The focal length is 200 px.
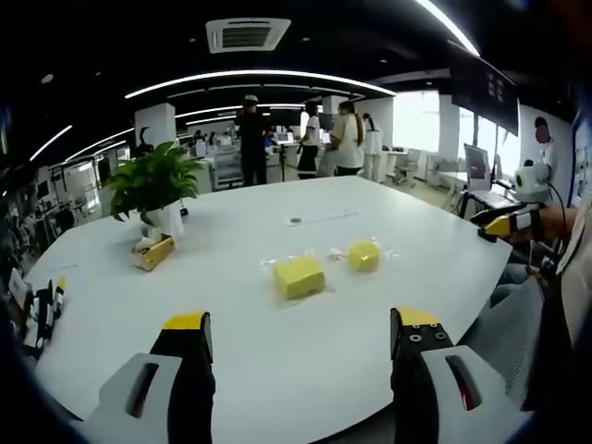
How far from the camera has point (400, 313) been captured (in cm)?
9.1

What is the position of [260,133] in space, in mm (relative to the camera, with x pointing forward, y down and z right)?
(2668, -1308, -585)

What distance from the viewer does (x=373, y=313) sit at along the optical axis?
1.038 feet

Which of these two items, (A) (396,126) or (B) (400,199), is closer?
(B) (400,199)

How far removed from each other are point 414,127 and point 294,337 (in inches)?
235.56

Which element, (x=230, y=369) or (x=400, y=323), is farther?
(x=230, y=369)

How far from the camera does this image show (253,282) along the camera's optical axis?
1.336ft

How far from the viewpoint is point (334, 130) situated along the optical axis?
2037 mm

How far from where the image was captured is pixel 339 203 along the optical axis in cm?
85.4

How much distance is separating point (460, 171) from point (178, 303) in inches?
202.92

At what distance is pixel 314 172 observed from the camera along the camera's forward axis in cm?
298.4

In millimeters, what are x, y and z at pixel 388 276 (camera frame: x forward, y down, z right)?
(407, 125, 205)

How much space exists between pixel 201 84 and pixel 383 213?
5.44 meters

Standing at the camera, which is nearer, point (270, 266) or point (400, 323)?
point (400, 323)

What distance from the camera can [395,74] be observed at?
133.97 inches

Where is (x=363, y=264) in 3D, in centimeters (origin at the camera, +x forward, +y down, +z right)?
(42.6, 9.7, 14.7)

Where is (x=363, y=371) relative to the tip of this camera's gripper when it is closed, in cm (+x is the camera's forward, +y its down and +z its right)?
(8.9, 16.7, 9.6)

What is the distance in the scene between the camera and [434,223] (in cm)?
64.3

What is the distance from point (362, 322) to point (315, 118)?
3.00m

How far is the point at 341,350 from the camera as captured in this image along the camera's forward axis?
253 millimetres

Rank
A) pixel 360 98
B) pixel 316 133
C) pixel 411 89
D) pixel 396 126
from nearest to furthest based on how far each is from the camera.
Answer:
1. pixel 316 133
2. pixel 411 89
3. pixel 396 126
4. pixel 360 98

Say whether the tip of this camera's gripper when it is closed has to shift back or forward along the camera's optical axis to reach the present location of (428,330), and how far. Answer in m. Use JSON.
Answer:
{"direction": "back", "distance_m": 0.055}

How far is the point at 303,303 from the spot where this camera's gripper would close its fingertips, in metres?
0.25

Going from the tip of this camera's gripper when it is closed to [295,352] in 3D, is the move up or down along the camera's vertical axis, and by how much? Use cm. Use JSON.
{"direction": "down", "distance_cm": 15.1}

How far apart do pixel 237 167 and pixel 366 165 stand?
8.074 ft

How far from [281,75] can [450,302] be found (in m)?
5.59

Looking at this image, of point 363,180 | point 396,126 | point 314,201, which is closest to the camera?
point 314,201
